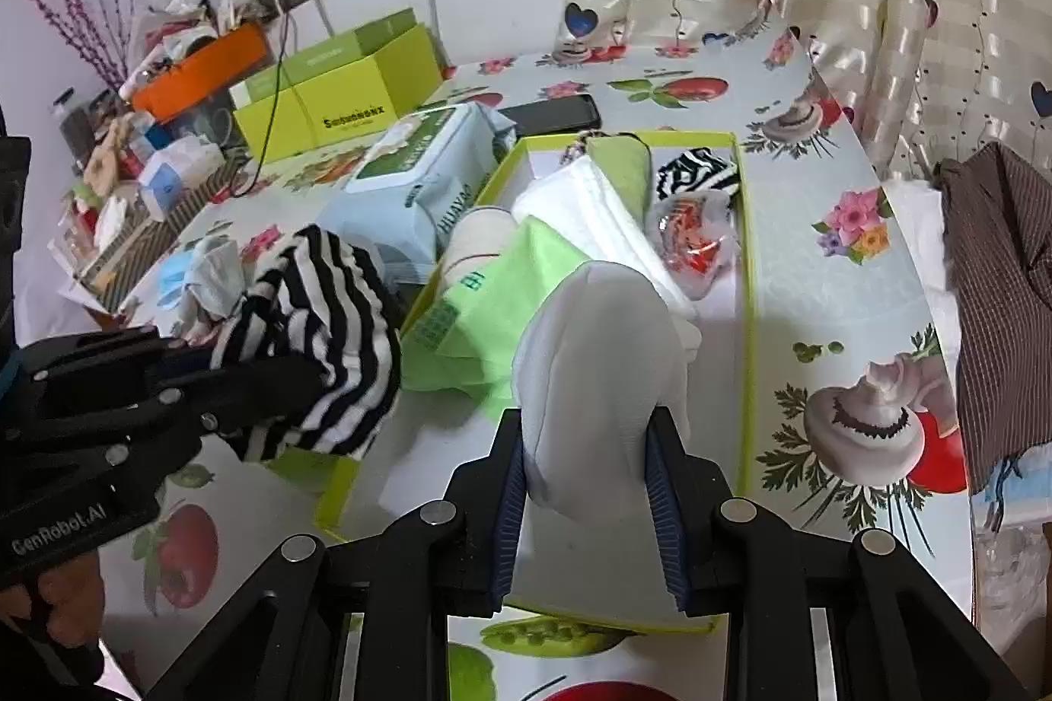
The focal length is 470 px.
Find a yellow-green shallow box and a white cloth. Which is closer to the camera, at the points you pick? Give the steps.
Yellow-green shallow box: pixel (361, 98), depth ≈ 46.7 cm
White cloth: pixel (597, 355), depth ≈ 11.0 cm
Compare the depths: 11.0 < 46.7
Answer: white cloth
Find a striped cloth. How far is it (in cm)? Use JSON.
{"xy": [323, 304], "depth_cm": 11.9}
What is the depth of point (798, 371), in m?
0.196
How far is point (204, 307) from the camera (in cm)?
28.2
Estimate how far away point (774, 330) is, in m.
0.215
